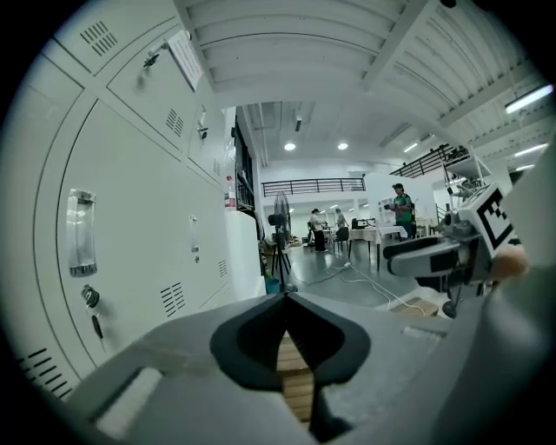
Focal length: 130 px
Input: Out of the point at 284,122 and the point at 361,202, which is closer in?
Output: the point at 284,122
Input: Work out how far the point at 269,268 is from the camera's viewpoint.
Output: around 274cm
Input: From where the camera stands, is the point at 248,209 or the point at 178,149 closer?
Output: the point at 178,149
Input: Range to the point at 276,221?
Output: around 180cm
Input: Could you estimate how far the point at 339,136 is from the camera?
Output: around 465cm
